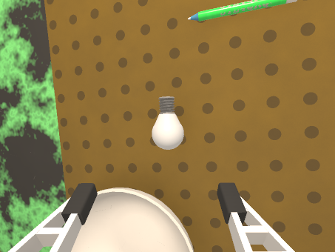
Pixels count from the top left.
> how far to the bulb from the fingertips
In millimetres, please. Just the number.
74
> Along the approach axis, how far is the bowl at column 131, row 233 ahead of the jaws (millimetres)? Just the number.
51
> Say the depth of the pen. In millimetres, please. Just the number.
172
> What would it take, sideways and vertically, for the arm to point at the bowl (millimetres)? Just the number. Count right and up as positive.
[-40, -133]
